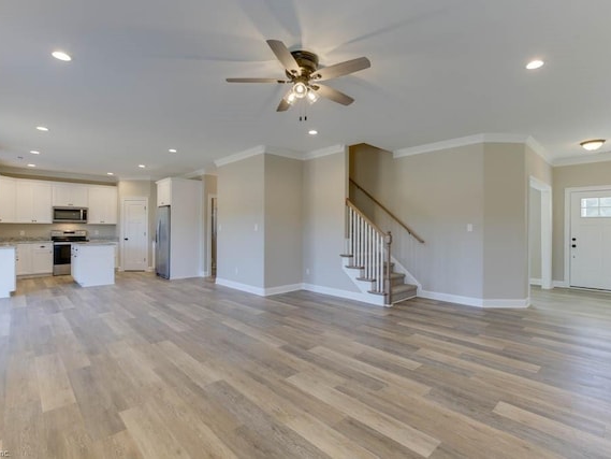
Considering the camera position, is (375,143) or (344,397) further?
(375,143)

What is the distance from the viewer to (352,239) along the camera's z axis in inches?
224

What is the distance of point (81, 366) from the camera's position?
291 cm

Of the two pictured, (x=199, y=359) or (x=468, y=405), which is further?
(x=199, y=359)

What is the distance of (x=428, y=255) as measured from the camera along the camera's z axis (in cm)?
560

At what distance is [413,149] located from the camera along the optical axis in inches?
225

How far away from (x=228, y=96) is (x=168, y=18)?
1262 millimetres

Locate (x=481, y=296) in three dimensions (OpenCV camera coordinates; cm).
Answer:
(277, 104, 494)

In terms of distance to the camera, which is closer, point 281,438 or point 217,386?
point 281,438

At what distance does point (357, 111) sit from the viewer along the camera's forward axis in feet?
13.0

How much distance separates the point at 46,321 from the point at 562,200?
9.09 m

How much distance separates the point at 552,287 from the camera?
6411mm

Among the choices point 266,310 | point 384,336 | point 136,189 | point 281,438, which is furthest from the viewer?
point 136,189

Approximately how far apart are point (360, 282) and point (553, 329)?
2645 mm

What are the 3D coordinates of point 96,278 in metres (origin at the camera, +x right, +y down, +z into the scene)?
(-4.37, 1.03, 6.81)

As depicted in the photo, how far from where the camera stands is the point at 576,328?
385 cm

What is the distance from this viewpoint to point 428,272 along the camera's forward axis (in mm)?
5600

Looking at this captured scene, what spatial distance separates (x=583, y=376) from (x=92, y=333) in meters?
4.93

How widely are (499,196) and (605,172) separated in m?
3.00

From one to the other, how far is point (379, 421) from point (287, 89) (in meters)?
3.10

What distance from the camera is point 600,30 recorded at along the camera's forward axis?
2.25 m

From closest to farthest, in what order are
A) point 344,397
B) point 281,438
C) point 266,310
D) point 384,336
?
point 281,438 < point 344,397 < point 384,336 < point 266,310

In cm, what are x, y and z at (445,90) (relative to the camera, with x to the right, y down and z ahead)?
(146, -145, 331)
